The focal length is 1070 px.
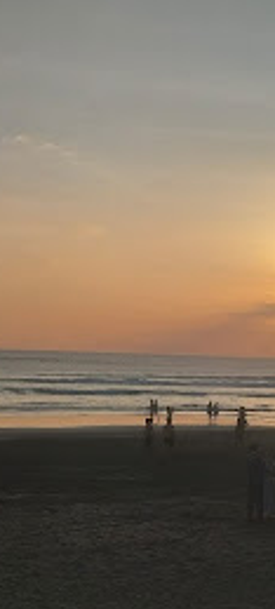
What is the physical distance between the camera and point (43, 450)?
46384mm

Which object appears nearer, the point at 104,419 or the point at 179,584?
the point at 179,584

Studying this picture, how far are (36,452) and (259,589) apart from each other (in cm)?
2658

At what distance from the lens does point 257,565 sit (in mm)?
21674

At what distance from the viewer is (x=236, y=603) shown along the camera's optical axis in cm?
1827

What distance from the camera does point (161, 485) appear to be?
3483cm

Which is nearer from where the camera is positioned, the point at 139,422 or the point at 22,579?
the point at 22,579

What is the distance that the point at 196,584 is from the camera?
64.9ft

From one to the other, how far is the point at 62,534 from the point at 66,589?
5.82 meters

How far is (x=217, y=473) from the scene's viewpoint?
126 ft

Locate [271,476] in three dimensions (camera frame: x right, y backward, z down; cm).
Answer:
(351, -2780, 454)

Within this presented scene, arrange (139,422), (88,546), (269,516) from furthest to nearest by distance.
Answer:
(139,422) → (269,516) → (88,546)

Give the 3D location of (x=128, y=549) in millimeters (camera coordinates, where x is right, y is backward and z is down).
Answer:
(-200, -23287, 5370)

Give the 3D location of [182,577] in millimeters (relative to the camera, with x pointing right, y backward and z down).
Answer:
(860, -20421, 5262)

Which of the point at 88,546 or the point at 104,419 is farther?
the point at 104,419

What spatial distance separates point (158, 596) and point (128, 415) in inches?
2372

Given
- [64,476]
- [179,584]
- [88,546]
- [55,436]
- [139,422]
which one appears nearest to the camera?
[179,584]

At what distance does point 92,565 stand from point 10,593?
3.02 m

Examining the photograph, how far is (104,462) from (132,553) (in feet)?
63.7

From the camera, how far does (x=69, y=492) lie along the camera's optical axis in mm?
32933

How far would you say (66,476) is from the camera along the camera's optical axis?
122 ft

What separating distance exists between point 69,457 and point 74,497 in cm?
1183
